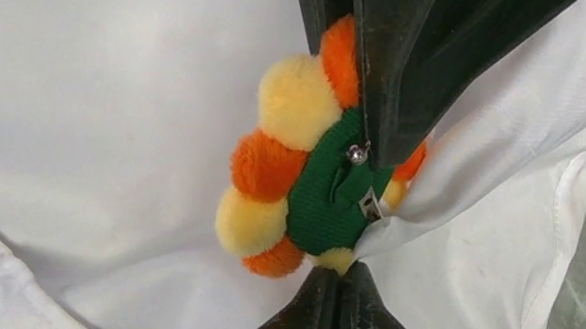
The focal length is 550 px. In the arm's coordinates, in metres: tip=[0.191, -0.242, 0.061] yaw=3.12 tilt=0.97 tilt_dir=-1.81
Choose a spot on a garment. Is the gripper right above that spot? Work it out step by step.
Garment: at (62, 32)
Spot straight below the gripper: (311, 262)
Error right in the picture ≈ -0.081 m
Error up in the picture ≈ 0.071 m
Picture right, in the arm's axes = (cos(yaw), sin(yaw)) = (cos(3.12), sin(3.12)) = (-1.000, 0.022)
Picture up, in the arm's axes = (-sin(yaw), cos(yaw)) = (-0.022, -1.000)
Move = error right * picture right + error up * picture up = -0.081 * (-1.000, 0.022) + 0.071 * (-0.022, -1.000) = (0.079, -0.073) m
Target = tip + move = (0.191, -0.242) + (0.079, -0.073) = (0.270, -0.315) m
Length of the move = sqrt(0.079^2 + (-0.073)^2) = 0.108 m
Lined up (within 0.02 m)? 0.108 >= 0.02, so no
